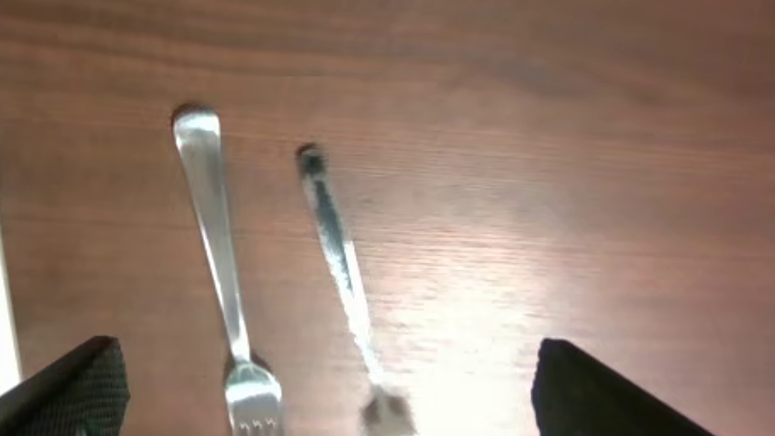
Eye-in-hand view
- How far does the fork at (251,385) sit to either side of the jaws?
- left 3.7 centimetres
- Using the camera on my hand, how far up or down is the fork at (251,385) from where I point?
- down 14.3 centimetres
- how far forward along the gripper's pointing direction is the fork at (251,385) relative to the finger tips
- 13.0 centimetres
